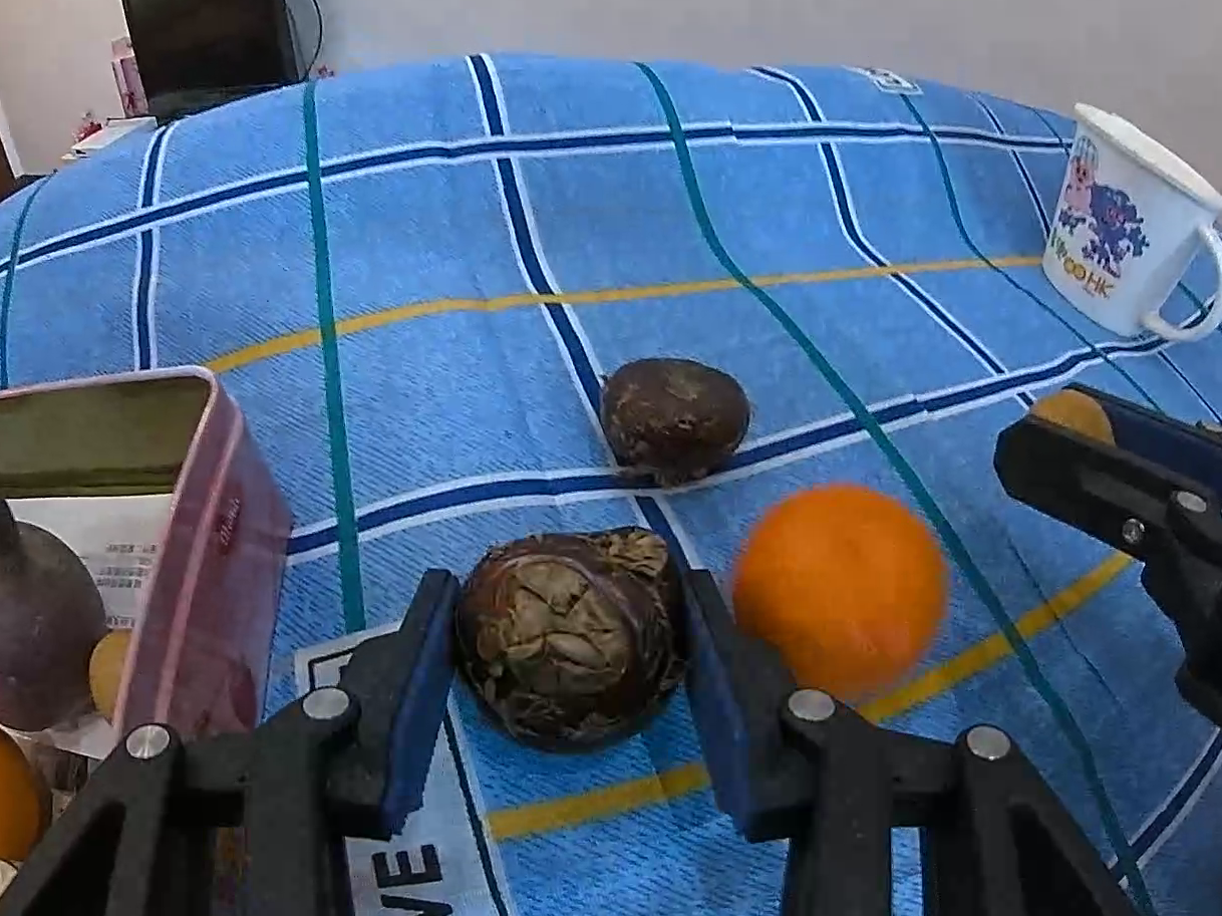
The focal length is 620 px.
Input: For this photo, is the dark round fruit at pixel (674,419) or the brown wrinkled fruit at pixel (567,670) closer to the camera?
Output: the brown wrinkled fruit
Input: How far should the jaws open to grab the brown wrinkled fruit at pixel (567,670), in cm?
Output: 3.9cm
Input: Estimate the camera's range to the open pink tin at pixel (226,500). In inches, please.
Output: 4.6in
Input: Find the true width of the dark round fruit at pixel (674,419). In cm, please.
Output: 3.9cm
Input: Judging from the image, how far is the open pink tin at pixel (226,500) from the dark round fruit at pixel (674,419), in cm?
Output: 10.6cm
